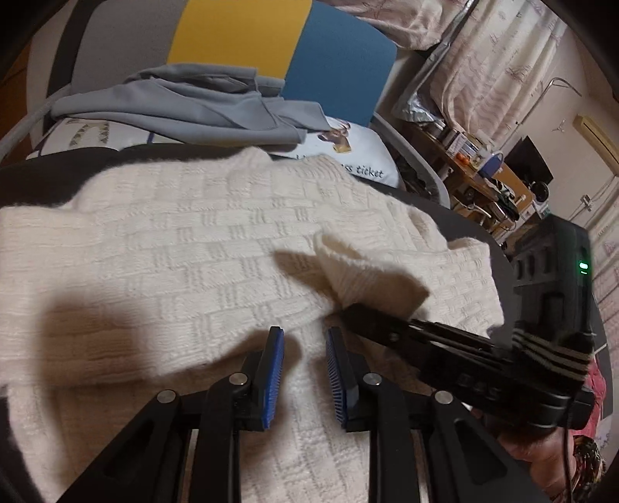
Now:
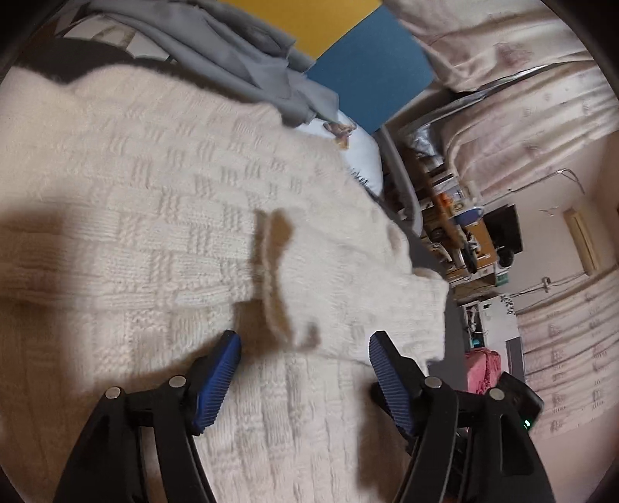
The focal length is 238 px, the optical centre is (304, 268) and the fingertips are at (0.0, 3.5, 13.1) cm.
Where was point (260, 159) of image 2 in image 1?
[261, 204]
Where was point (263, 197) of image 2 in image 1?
[274, 238]
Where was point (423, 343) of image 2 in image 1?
[476, 315]
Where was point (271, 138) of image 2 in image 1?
[264, 179]
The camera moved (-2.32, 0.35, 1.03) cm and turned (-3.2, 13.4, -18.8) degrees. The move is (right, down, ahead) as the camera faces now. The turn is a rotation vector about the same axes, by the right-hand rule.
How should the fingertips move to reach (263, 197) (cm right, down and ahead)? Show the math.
Same point in image 1: (274, 238)
Lens distortion: small
Corrected for the turn = (274, 238) rotated by (3.2, -13.4, 18.8) degrees = (230, 204)
Shift in x = 230 - 263 = -33 px
Pixels from centre = 230 - 304 = -74 px
Depth = (focal length · move right - pixels from centre · move ahead) / shift = (238 · (-2.32) - (-74) · 1.03) / (-33) = (-552.16 - (-76.22)) / (-33) = -475.94 / (-33) = 14.4 cm
Right of the camera ≈ -2.6 cm
Down from the camera ≈ -4.5 cm
Offset = (right, down, depth) - fingertips = (-2.6, -4.5, 14.4) - (0.0, 3.5, 13.1) = (-2.6, -8.0, 1.3) cm
Between the fingers? no
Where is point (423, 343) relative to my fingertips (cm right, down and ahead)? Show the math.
Same point in image 1: (476, 315)
Lens distortion: too large to triangulate
Estimated depth ≈ 25.0 cm
Right of the camera ≈ 14.3 cm
Down from the camera ≈ 8.9 cm
Offset = (right, down, depth) - fingertips = (14.3, 8.9, 25.0) - (0.0, 3.5, 13.1) = (14.3, 5.4, 11.9) cm
Between the fingers? no
